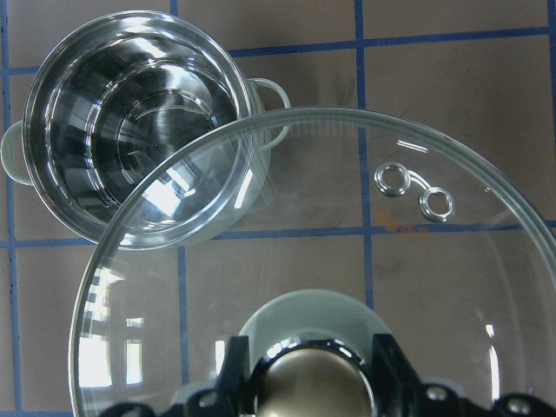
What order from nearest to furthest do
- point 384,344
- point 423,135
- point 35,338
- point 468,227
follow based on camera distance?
1. point 384,344
2. point 423,135
3. point 468,227
4. point 35,338

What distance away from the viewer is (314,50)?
0.513 metres

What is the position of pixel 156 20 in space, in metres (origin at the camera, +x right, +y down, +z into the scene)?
(-0.125, -0.184, 0.397)

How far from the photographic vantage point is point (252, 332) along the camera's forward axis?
0.152 m

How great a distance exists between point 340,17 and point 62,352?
0.577m

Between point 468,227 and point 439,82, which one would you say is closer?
point 468,227

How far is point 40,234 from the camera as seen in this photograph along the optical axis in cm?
54.7

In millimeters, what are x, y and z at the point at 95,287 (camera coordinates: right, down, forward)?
(-95, 42, 204)

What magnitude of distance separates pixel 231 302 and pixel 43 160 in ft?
0.833

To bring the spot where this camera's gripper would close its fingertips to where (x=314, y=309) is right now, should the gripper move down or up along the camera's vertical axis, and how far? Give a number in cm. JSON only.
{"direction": "up", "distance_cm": 2.0}

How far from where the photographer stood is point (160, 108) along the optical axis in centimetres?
49.4

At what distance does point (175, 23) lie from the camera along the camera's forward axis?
0.394 meters

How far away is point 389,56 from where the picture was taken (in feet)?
1.657

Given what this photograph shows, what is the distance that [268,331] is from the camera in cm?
15.0

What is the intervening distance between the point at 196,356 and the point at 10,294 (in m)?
0.312

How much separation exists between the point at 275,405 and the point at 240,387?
0.049ft

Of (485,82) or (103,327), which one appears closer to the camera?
(103,327)

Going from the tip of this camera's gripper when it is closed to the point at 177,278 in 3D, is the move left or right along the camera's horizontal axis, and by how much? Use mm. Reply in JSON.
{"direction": "left", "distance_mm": 126}

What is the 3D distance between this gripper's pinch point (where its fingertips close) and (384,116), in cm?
11.5

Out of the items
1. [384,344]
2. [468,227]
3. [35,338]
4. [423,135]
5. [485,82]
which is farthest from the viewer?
[35,338]

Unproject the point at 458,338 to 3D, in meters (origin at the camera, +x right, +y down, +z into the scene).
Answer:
(0.212, 0.160, 0.485)

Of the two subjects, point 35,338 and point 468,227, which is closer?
point 468,227

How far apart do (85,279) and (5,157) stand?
0.308m

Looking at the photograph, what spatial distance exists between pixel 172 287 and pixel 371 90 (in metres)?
0.337

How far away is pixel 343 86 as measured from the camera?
0.510 m

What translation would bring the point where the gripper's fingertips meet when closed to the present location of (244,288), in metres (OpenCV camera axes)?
(-0.058, 0.041, 0.327)

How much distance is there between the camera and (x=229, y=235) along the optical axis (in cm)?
50.8
